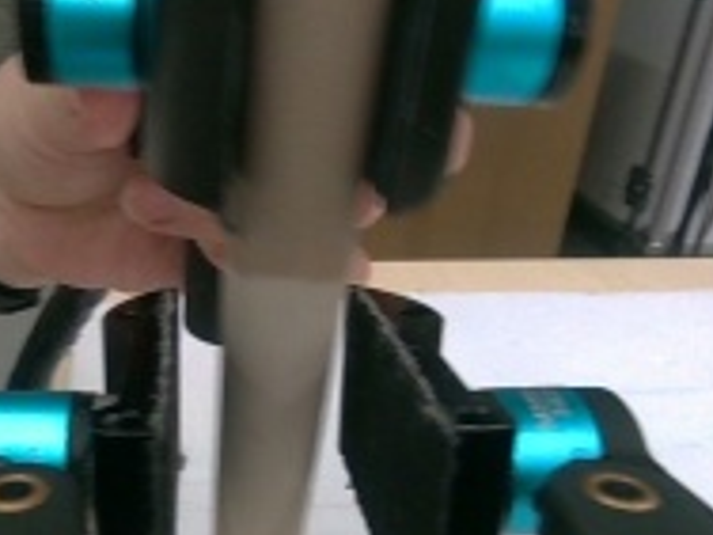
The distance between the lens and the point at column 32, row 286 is 228 millimeters.
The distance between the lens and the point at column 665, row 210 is 2260 millimeters.
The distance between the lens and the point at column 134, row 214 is 180 millimeters.
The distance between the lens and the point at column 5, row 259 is 218 millimeters.
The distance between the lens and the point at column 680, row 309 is 642 millimeters.
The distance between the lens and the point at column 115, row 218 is 210 millimeters.
